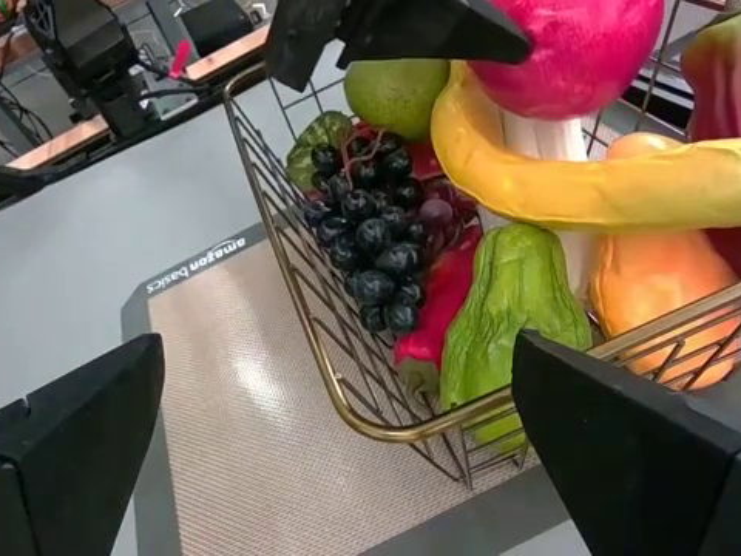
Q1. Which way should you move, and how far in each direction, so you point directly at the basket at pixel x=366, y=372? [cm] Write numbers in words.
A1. right: three centimetres, then down: ten centimetres

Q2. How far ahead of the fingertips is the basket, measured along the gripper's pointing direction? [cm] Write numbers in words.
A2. fifteen centimetres

